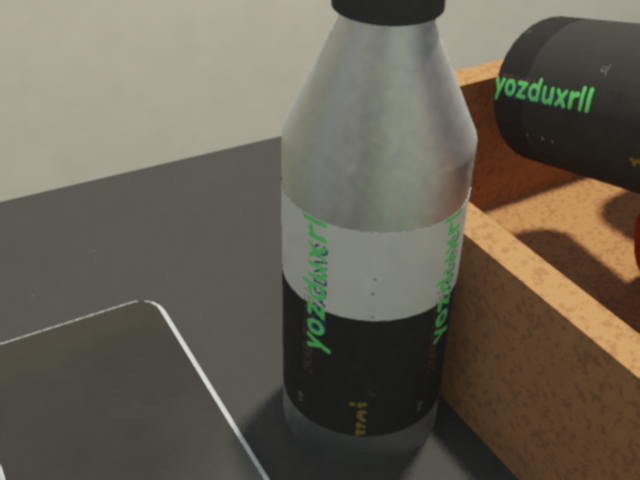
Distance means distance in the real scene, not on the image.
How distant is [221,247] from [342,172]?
0.574 ft

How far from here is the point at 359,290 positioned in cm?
24.1

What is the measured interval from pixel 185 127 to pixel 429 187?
669mm

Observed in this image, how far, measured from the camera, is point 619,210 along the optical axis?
0.412 m

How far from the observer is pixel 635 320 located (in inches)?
13.61

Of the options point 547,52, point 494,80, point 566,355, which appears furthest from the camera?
point 494,80

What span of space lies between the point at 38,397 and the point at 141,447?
4.6 centimetres

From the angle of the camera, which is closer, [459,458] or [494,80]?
[459,458]

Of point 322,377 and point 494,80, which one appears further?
point 494,80

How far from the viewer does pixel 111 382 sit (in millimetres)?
304

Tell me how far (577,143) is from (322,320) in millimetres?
119

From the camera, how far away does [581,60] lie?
29.7 centimetres

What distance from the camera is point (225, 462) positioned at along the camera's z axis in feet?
0.905

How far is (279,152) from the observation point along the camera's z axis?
0.457 m

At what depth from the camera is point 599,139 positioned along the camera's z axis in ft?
0.947

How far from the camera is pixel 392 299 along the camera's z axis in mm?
243

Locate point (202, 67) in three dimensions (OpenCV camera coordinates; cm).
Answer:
(-11.8, -17.3, 83.4)

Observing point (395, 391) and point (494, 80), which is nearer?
point (395, 391)

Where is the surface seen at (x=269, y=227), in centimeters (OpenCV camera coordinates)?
(-2.4, -0.6, 39.9)

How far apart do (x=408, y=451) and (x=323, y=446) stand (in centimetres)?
3.0

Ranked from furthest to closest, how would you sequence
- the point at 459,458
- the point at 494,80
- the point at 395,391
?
1. the point at 494,80
2. the point at 459,458
3. the point at 395,391

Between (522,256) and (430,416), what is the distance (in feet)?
0.226

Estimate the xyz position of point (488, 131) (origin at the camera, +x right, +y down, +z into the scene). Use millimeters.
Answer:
(78, -50, 382)
